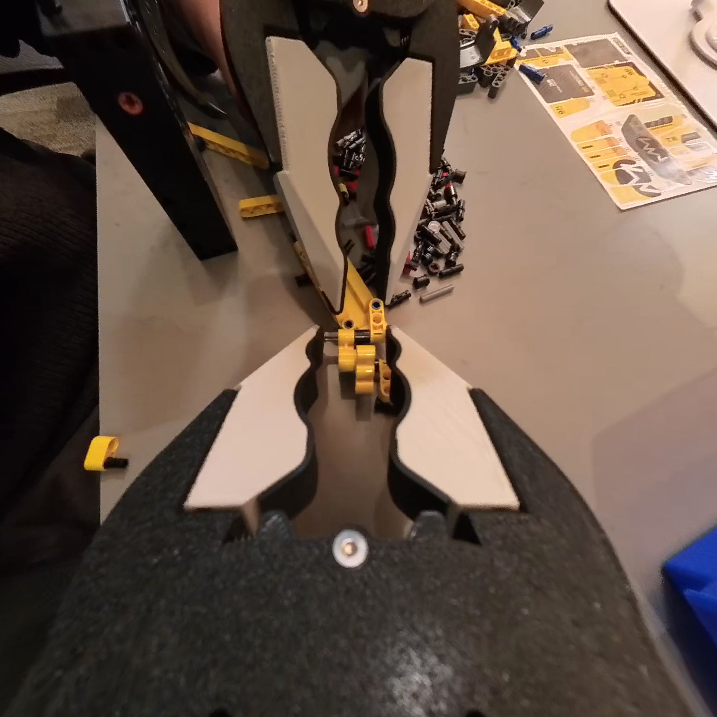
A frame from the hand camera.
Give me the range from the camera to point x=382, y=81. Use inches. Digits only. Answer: 5
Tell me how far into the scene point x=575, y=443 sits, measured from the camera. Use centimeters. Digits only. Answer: 17
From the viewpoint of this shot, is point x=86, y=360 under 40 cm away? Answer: yes
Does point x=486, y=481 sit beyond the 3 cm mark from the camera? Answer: yes
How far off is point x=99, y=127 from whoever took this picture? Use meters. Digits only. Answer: 0.21
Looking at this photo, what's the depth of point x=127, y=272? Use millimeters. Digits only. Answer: 179
